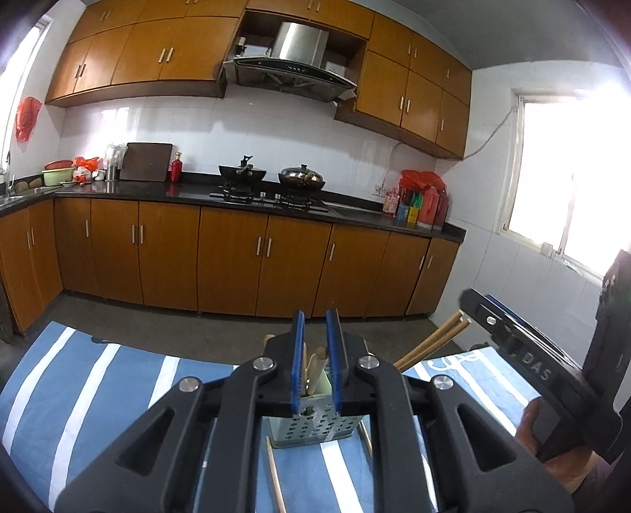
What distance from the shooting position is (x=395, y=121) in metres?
1.480

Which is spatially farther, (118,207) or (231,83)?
(231,83)

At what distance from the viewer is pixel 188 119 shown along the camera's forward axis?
1.417m

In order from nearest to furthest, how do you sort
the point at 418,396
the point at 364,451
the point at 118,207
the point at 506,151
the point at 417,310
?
the point at 418,396, the point at 364,451, the point at 118,207, the point at 506,151, the point at 417,310

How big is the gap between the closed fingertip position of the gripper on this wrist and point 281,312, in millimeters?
1474

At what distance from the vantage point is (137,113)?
126.0cm

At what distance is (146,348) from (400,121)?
219.2 centimetres

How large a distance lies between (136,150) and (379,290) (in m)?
2.125

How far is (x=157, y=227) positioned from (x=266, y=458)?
1281 millimetres

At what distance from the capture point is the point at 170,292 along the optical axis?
4.229 feet

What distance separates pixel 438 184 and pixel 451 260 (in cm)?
67.8

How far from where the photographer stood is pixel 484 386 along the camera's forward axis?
43.0 centimetres

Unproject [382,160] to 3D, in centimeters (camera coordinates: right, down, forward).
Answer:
(58.8, -84.3, 194.0)

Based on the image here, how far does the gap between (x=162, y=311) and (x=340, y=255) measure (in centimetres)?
124.0

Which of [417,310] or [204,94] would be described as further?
[417,310]

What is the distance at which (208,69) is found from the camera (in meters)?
1.037

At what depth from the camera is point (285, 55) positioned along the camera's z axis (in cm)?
117.1

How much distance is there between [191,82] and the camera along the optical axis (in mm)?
1073

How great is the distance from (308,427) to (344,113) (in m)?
1.817

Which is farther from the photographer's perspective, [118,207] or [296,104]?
[296,104]

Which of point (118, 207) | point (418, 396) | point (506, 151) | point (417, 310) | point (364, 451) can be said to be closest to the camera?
point (418, 396)

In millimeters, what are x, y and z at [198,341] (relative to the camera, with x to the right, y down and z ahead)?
(-669, 481, 1223)

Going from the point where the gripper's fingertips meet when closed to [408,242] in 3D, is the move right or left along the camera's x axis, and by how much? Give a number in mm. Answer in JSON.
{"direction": "right", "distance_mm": 661}

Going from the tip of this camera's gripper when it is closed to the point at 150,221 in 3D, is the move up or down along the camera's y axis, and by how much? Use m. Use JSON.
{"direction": "up", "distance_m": 0.232}

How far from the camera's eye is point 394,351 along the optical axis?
149.5 cm

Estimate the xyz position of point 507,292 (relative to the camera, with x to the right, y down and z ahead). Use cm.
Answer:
(136.6, 24.8, 130.7)

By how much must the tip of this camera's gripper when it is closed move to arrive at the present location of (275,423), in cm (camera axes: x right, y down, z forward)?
(-5.0, 17.6, 12.3)
